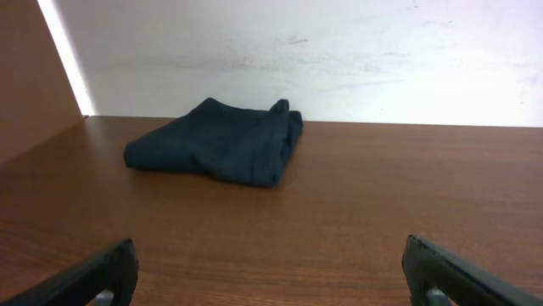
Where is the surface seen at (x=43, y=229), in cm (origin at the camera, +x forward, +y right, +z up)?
(35.4, -29.7, -9.8)

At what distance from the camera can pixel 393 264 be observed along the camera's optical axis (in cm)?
29.1

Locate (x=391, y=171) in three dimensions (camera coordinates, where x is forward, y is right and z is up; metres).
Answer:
(0.444, 0.193, -0.029)

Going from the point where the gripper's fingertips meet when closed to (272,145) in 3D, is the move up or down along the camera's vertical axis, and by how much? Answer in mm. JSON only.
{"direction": "up", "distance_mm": 46}

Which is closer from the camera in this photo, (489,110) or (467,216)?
(467,216)

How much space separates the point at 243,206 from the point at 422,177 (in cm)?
27.9

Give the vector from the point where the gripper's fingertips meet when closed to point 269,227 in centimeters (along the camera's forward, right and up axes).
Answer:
(24.9, -0.3, -5.8)

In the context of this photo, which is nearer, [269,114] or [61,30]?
[269,114]

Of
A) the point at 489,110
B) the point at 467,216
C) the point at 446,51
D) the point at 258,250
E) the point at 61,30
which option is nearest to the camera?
the point at 258,250

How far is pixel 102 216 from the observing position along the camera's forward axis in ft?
1.217

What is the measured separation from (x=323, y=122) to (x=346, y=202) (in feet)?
0.912

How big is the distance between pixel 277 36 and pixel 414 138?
337mm

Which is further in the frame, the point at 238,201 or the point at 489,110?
the point at 489,110

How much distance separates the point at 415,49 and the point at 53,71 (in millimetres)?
774

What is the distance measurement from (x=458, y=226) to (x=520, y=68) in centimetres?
39.5

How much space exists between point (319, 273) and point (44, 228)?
1.163 ft

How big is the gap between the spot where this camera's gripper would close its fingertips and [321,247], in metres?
0.238

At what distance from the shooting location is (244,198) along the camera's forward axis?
39.5cm

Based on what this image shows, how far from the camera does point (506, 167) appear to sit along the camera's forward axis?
444 millimetres

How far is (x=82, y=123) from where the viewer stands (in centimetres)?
66.5

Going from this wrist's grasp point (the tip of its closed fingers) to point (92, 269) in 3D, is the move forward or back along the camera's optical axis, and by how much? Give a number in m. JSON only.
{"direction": "back", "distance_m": 0.023}

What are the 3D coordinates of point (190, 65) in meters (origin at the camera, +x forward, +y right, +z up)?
(0.606, -0.180, 0.195)

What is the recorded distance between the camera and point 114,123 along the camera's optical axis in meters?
0.657

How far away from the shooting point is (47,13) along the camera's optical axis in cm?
59.5

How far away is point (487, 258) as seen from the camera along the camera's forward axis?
29.3 centimetres

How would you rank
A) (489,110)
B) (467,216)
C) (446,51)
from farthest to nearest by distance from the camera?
(489,110) → (446,51) → (467,216)

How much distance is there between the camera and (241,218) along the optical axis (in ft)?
1.180
